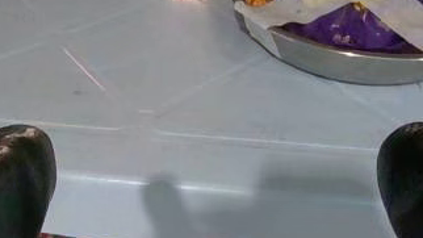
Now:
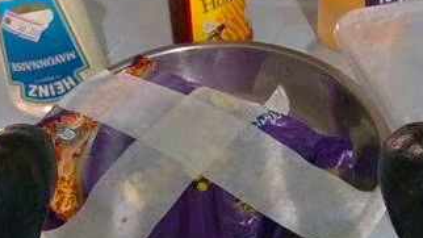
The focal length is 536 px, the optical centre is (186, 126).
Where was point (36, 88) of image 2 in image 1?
out of view
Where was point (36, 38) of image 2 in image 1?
out of view
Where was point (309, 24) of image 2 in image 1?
out of view
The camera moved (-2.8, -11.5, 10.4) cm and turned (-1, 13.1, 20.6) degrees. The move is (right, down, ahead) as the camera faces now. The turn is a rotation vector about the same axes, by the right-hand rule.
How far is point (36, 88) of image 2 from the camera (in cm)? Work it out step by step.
Same point in image 1: out of view, so can't triangulate
Depth ≈ 31.3 cm
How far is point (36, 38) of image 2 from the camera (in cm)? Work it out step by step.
Same point in image 1: out of view, so can't triangulate
Depth ≈ 29.4 cm
